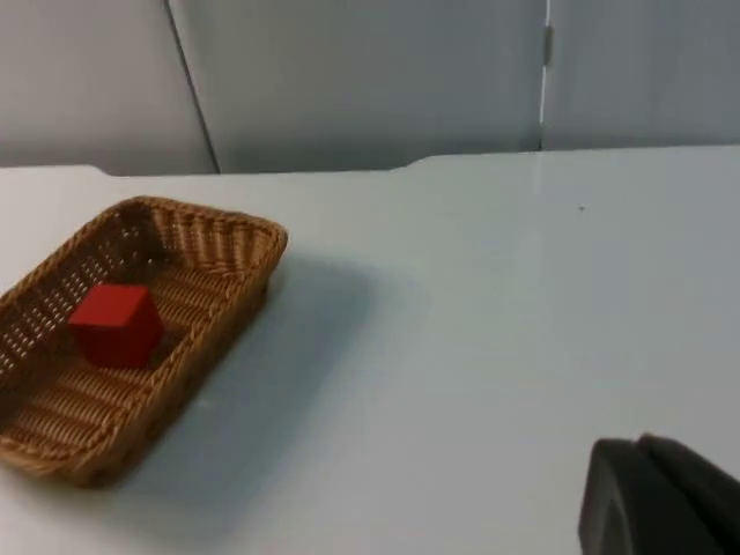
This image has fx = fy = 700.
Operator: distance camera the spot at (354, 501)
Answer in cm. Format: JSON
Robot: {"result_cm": 50}
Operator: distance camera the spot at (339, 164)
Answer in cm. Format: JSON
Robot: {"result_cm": 88}
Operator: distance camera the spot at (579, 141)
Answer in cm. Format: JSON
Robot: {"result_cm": 83}
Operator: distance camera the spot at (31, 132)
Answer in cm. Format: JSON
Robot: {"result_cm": 90}
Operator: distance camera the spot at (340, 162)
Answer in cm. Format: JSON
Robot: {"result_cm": 88}
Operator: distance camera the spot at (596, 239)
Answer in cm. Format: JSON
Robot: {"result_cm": 70}
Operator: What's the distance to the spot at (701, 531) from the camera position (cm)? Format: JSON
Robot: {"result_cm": 9}
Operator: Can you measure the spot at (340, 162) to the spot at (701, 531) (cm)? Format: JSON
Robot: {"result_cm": 82}
